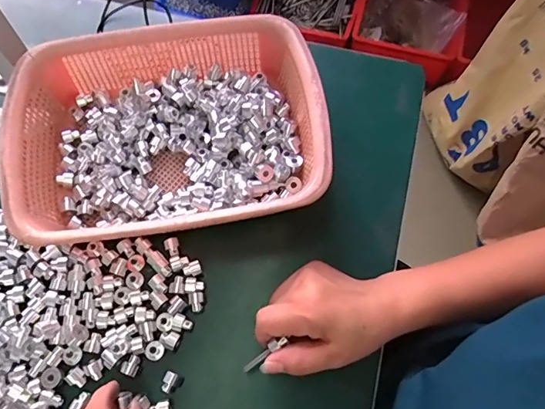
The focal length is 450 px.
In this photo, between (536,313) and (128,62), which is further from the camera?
(128,62)

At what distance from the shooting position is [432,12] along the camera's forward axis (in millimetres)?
1330

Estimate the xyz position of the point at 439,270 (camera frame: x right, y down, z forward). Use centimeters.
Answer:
(15.1, 6.0, 40.5)

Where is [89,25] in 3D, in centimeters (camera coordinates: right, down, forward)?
(-23.2, -22.6, 56.4)

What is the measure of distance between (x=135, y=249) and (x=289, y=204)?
16.2 cm

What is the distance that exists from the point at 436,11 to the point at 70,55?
1181mm

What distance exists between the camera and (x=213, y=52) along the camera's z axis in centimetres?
48.2

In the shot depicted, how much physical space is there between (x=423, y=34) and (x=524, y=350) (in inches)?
49.08

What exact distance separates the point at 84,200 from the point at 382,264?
0.309m

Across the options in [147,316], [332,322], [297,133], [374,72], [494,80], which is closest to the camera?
[332,322]

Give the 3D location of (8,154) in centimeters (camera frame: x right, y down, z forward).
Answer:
(-23.8, -4.5, 39.9)

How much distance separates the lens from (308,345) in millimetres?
363

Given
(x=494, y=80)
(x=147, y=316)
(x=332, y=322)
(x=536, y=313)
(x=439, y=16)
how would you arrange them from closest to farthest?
(x=536, y=313) → (x=332, y=322) → (x=147, y=316) → (x=494, y=80) → (x=439, y=16)

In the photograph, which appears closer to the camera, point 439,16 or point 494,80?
point 494,80

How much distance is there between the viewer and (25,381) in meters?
0.389

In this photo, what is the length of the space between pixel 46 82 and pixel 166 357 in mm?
300

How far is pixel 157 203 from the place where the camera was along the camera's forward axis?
448 mm

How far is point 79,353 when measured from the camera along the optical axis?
40.0 centimetres

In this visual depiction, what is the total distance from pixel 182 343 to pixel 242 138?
209 millimetres

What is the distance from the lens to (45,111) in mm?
457

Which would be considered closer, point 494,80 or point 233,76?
point 233,76

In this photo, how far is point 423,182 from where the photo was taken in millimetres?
1595

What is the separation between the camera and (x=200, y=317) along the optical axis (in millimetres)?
419
